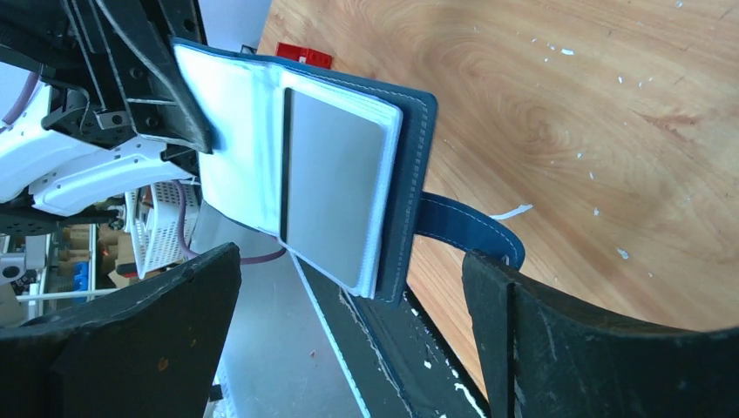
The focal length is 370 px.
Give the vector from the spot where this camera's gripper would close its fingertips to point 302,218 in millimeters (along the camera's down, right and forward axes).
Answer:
(-12, -25, 35)

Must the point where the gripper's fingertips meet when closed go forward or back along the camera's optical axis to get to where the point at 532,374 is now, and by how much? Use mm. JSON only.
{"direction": "back", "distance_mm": 64}

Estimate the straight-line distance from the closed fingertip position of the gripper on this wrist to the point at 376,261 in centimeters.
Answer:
1.9

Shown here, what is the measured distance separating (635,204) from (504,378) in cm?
15.0

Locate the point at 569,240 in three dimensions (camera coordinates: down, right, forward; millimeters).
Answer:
(20, 122, 223)

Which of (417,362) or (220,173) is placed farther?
(417,362)

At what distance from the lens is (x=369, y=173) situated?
0.483 feet

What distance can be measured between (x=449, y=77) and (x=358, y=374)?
0.29 m

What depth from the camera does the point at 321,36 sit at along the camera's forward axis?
47.5cm

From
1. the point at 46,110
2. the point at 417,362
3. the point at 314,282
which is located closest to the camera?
the point at 417,362

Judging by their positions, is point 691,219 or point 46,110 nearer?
point 691,219

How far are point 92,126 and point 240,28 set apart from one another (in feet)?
1.40

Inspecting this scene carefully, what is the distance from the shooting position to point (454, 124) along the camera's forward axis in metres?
0.30

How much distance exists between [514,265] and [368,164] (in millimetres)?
68

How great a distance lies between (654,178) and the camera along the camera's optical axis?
0.627ft

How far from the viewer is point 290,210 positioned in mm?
188

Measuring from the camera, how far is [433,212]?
0.15 meters

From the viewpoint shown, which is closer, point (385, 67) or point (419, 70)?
point (419, 70)

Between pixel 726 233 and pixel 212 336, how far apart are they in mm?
222

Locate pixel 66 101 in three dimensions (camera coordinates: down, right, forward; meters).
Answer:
(-0.093, -0.264, 0.326)

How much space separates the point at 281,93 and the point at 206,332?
0.10 m

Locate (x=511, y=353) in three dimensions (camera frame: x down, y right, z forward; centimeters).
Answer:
(3.8, 3.8, 9.6)

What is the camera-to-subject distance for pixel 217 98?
0.19m

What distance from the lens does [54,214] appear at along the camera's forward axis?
47.3 cm

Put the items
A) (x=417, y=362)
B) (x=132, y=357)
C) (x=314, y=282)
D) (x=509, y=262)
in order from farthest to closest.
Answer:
1. (x=314, y=282)
2. (x=417, y=362)
3. (x=509, y=262)
4. (x=132, y=357)

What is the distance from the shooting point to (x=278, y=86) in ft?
0.53

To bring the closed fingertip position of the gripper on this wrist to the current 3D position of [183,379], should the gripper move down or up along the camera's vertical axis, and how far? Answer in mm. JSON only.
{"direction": "down", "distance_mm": 30}
